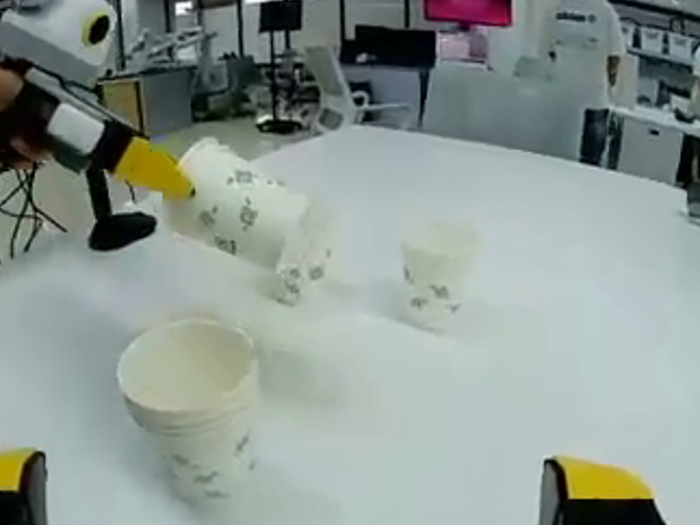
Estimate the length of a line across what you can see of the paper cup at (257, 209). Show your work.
Physical span ~ 5.5 cm
Edges: (229, 253), (277, 181)
Span in pixels = sqrt((277 - 229)**2 + (253 - 181)**2) = 87 px
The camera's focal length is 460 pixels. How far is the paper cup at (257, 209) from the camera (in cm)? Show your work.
Depth = focal length * physical span / span in pixels = 460 * 5.5 / 87 = 29.1 cm
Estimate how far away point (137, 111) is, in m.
4.776
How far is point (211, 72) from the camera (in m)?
5.300
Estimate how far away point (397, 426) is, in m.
0.305
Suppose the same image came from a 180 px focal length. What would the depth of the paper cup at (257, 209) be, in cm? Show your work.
Depth = focal length * physical span / span in pixels = 180 * 5.5 / 87 = 11.4 cm
